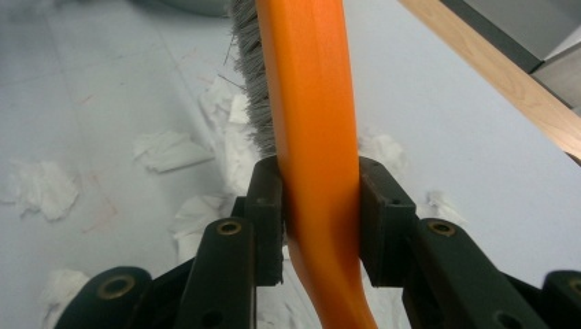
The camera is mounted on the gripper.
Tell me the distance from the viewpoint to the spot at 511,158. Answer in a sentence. From the viewpoint of this photo, the spot at 511,158 is 279 millimetres away.
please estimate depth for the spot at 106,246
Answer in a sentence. Seen from the camera, the spot at 106,246 lies at a depth of 195 millimetres.
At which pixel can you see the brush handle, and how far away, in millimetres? 311,124, 82 millimetres
